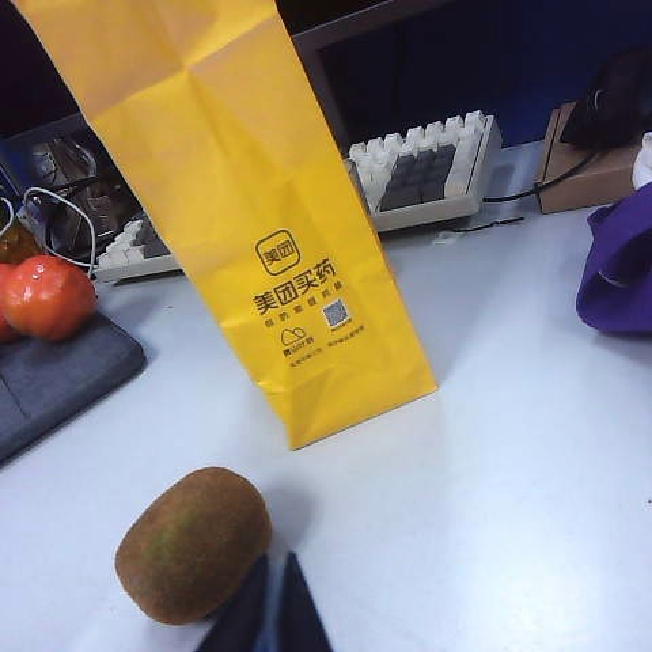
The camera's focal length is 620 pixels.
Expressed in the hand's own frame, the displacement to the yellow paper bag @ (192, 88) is 2 in left, 1 in up and 9 in forward.
